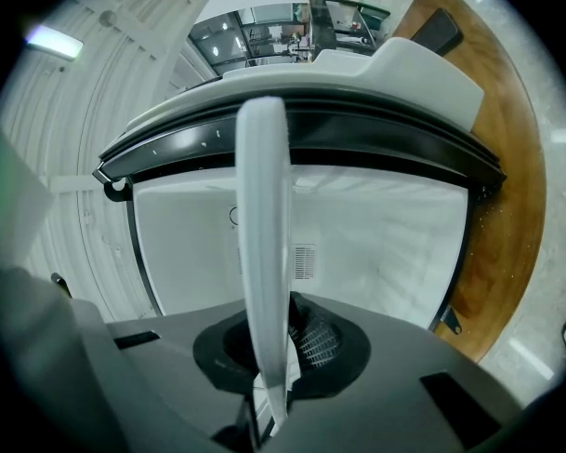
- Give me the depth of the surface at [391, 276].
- 242 mm
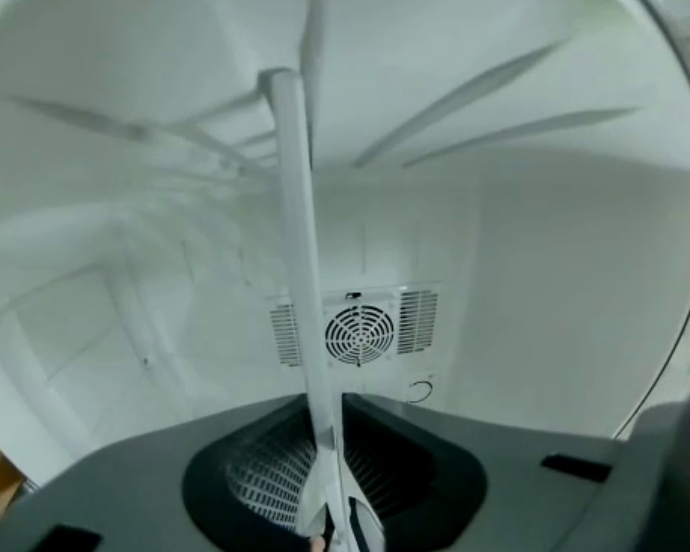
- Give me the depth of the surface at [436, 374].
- 295 mm
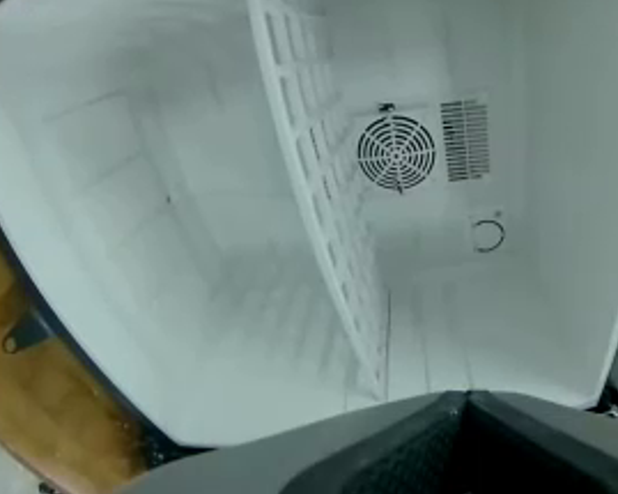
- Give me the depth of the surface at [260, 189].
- 414 mm
